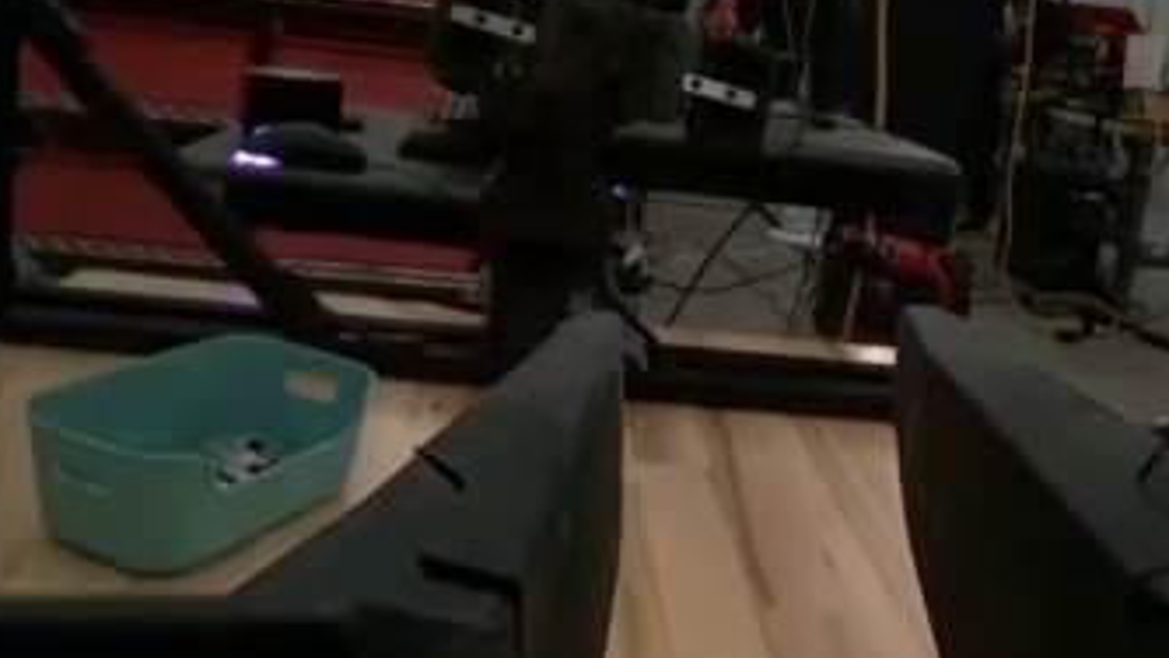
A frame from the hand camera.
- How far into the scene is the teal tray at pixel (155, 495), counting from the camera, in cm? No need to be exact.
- 47 centimetres
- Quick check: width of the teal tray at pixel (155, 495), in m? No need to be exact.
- 0.16 metres
